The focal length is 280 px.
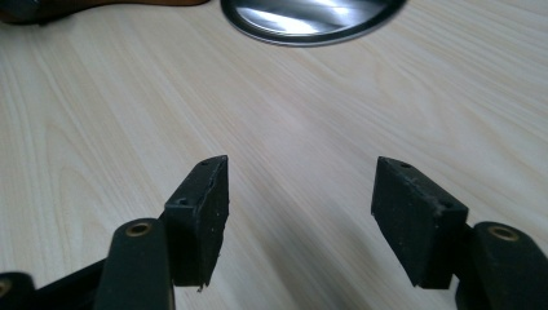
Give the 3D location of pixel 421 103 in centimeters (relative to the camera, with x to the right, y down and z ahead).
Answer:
(8.2, -2.8, 15.4)

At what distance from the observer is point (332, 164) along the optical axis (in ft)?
0.465

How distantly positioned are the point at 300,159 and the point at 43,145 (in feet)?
0.522

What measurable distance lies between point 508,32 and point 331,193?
0.155 m

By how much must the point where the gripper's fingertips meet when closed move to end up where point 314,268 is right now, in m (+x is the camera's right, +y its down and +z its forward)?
(0.008, 0.041, 0.006)

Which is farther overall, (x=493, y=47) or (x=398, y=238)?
(x=493, y=47)

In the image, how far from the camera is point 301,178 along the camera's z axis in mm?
140

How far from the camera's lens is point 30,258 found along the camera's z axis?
0.446 feet

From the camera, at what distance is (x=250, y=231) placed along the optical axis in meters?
0.129

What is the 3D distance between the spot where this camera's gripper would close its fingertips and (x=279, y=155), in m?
0.037

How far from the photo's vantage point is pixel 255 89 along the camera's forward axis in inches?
6.86

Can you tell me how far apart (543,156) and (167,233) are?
0.541 feet

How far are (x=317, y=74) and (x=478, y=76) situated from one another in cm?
9.1

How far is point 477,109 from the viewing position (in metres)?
0.148

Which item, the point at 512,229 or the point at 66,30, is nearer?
the point at 512,229

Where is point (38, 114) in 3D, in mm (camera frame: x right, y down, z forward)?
(-159, -27, 188)

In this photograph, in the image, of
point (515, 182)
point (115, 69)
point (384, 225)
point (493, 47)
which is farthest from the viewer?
point (115, 69)

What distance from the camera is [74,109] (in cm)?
18.6

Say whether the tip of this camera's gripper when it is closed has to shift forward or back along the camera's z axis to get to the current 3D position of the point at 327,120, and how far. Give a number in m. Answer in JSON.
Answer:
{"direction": "forward", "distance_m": 0.043}

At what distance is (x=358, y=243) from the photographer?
121 mm

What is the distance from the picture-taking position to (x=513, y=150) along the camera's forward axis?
134 mm

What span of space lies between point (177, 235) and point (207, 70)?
0.146m

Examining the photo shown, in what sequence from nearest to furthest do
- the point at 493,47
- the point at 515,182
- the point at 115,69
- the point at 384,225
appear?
1. the point at 384,225
2. the point at 515,182
3. the point at 493,47
4. the point at 115,69

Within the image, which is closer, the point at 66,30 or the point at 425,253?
the point at 425,253

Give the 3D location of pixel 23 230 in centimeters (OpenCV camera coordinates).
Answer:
(-12.9, 3.9, 14.4)

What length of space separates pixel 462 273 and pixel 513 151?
10.5 centimetres

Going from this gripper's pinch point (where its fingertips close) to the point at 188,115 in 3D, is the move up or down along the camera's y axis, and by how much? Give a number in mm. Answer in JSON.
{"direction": "up", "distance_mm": 30}
